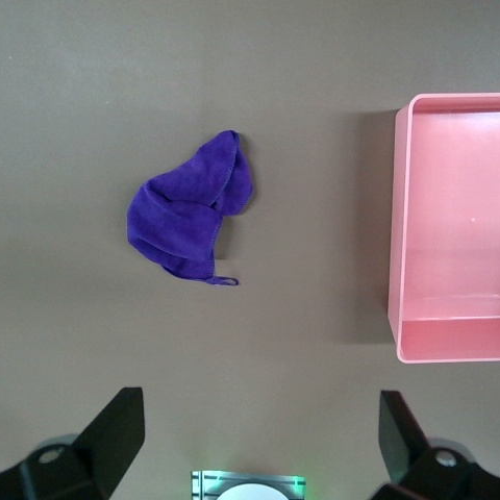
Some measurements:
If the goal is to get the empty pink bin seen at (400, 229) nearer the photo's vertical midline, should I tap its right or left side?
Right.

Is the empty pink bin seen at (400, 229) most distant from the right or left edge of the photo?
Left.

